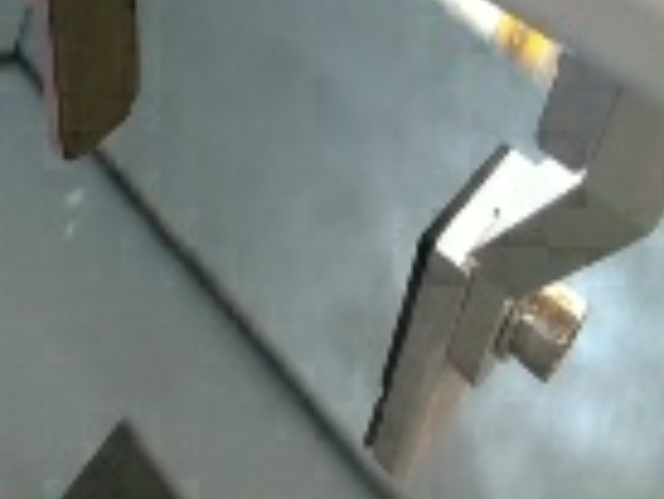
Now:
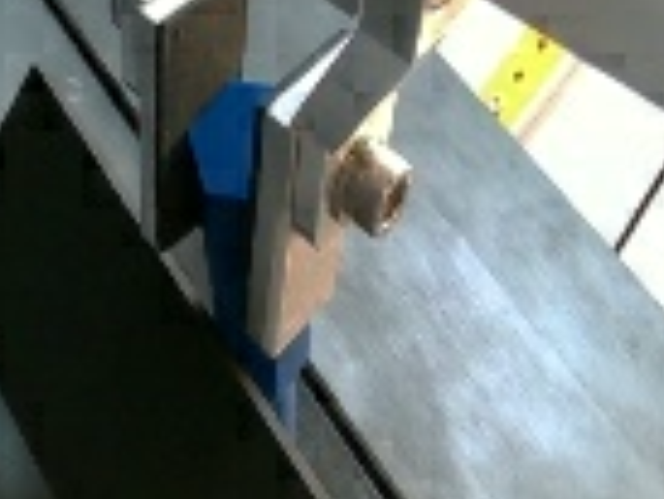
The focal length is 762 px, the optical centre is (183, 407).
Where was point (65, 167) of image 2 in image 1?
out of view
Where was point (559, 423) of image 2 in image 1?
[598, 414]
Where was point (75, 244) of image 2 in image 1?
out of view
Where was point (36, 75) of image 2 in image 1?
out of view
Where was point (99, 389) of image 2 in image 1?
out of view
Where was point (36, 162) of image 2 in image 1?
out of view
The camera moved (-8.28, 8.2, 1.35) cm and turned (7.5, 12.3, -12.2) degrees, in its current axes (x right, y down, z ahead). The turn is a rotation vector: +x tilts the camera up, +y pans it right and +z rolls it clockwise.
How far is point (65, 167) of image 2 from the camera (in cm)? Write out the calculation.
Same point in image 1: out of view, so can't triangulate
Depth by eye ≈ 17.8 cm
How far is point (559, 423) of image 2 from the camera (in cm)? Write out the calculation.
Same point in image 1: (598, 414)
Lens distortion: small
Corrected for the turn = (598, 414) rotated by (-7.5, -12.3, 12.2) degrees = (391, 575)
Parallax in x = 391 - 559 = -168 px
Pixels from centre = 391 - 183 = 208 px
Depth = (focal length × move right - pixels from centre × move ahead) / parallax = (762 × (-8.28) - 208 × 1.35) / (-168) = (-6309.36 - 280.8) / (-168) = -6590.16 / (-168) = 39.2 cm
